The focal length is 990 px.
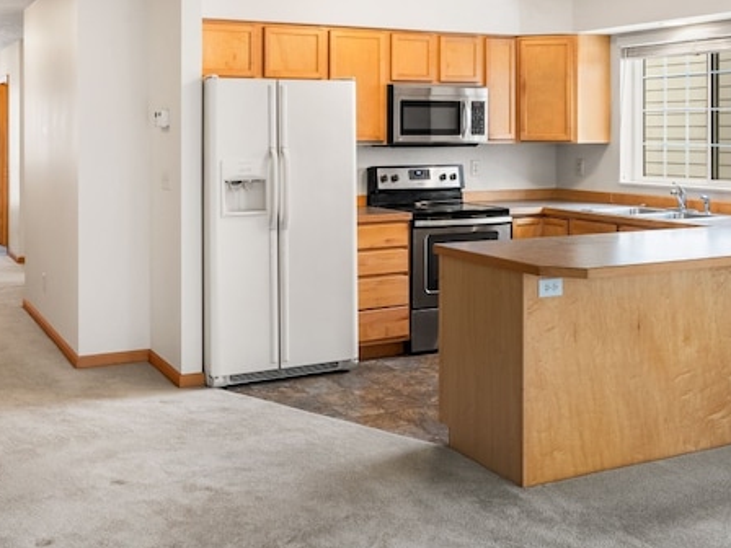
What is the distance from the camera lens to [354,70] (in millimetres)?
5939

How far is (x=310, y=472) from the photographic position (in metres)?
3.83

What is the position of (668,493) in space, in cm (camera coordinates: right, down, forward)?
(109, 79, 361)

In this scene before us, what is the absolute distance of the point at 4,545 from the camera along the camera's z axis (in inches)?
122

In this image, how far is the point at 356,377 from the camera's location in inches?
214

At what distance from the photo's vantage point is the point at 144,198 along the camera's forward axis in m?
5.67

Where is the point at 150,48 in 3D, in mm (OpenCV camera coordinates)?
(-1211, -1275, 5508)

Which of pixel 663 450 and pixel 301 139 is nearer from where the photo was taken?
pixel 663 450

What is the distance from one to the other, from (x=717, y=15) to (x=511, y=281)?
9.01ft

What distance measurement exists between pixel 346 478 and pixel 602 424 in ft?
3.28

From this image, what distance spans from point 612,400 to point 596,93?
3211 millimetres

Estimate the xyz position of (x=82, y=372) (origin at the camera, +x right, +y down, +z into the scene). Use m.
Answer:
(-1.57, 0.55, 5.47)

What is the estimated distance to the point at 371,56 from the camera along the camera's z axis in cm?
599

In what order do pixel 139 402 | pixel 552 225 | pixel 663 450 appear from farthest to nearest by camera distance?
pixel 552 225 > pixel 139 402 > pixel 663 450

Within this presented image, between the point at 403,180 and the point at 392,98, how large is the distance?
0.60m

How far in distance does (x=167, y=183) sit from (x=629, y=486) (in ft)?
9.65

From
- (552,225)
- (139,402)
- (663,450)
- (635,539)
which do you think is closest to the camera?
(635,539)

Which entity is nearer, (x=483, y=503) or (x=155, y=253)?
(x=483, y=503)

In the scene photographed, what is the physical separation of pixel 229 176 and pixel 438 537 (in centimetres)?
250

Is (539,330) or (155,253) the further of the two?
(155,253)

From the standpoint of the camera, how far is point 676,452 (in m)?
4.03

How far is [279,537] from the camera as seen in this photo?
3.19 metres

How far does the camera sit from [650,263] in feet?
11.8
